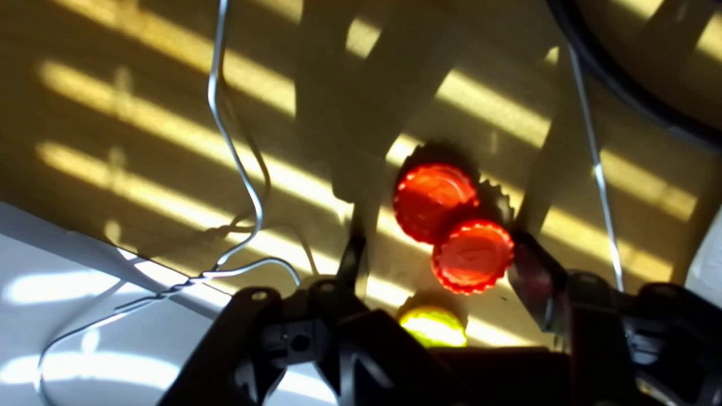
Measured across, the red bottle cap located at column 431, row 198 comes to 3 cm.
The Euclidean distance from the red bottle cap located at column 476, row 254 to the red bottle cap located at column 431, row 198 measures 3 cm.
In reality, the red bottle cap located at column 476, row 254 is 3 cm wide.
